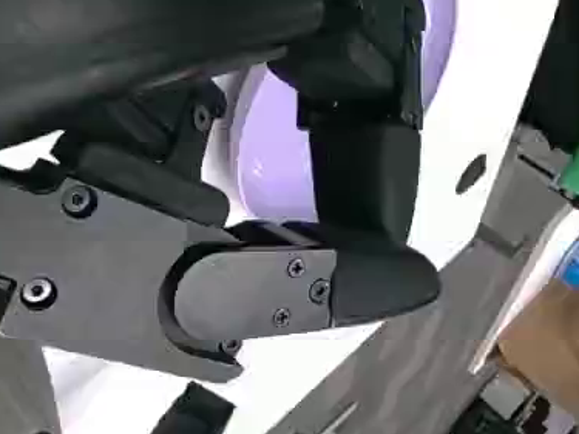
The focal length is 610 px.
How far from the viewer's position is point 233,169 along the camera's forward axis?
0.343 m

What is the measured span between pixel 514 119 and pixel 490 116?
8.5cm

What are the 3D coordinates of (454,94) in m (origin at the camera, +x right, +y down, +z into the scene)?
(0.152, -0.112, 0.546)

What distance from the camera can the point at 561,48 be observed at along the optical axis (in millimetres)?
799

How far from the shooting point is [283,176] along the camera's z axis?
0.413 meters

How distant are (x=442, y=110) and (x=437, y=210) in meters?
0.188

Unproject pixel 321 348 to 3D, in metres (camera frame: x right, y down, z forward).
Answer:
(0.037, 0.147, 0.689)

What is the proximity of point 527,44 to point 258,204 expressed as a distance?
367mm

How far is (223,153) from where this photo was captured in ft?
1.174

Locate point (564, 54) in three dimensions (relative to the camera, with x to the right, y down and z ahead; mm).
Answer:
(377, -224, 800)

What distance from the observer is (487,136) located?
26.80 inches

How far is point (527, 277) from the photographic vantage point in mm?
1112

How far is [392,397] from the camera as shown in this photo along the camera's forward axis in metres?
3.607

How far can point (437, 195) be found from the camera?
2.203ft

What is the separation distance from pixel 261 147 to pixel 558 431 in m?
5.976

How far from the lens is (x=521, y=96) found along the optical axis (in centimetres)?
68.5
